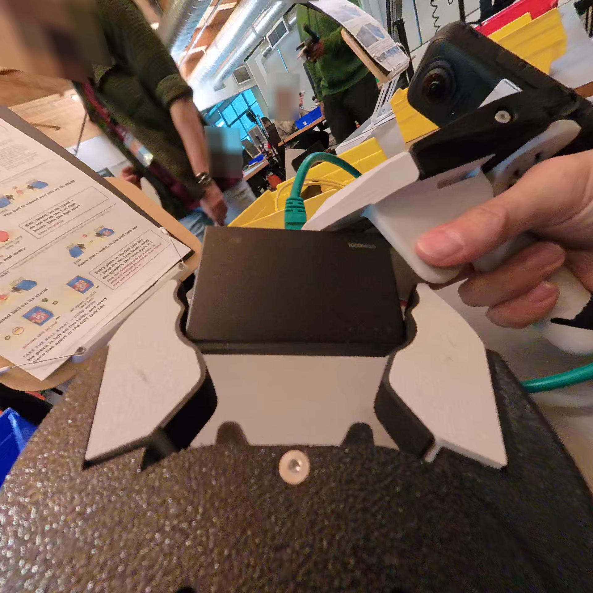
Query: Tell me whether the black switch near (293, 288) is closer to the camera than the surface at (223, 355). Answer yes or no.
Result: yes
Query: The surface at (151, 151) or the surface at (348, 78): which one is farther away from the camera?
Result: the surface at (348, 78)
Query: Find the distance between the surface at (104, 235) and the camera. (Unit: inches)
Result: 17 inches
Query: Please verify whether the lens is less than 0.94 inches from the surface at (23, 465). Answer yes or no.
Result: no
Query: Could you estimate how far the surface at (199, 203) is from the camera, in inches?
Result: 41 inches
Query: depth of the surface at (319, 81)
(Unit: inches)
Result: 68 inches
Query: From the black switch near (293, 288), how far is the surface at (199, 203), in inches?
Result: 43 inches
